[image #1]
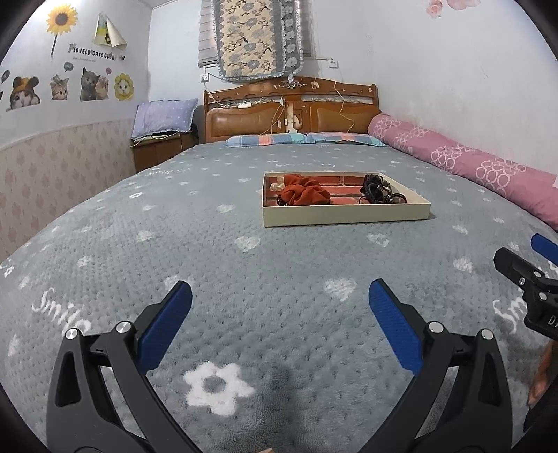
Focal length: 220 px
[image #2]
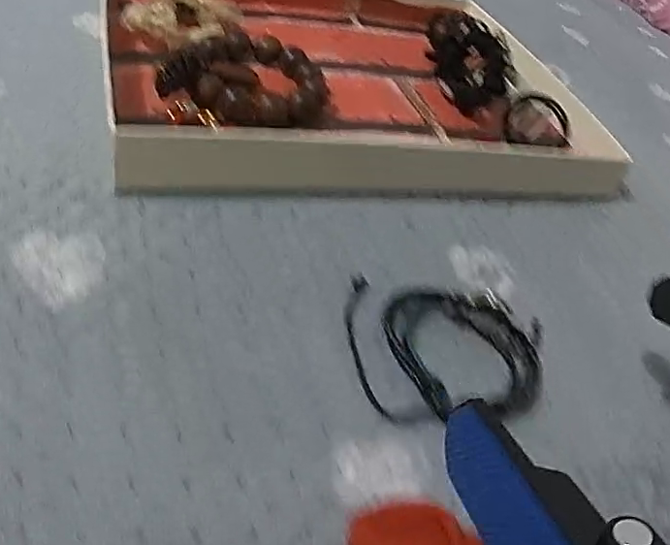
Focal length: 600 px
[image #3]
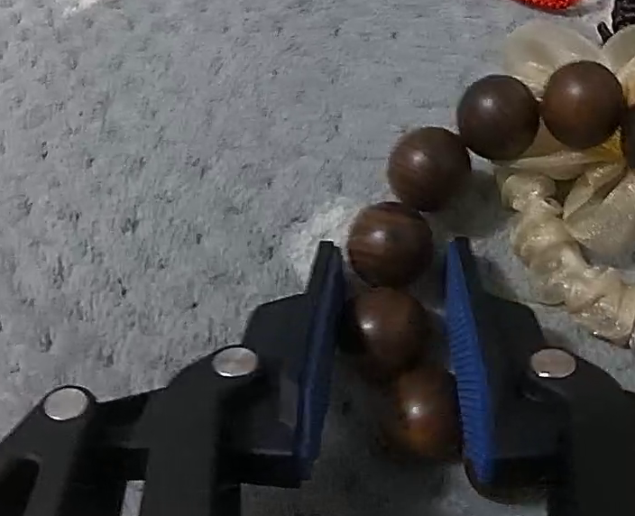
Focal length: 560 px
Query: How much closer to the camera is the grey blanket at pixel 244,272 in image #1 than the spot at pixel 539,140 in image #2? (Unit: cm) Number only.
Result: 15.3
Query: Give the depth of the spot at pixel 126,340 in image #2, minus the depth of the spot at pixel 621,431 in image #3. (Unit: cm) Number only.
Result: 15.2
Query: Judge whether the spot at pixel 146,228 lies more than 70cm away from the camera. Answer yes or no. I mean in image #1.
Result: no
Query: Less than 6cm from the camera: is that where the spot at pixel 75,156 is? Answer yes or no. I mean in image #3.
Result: no
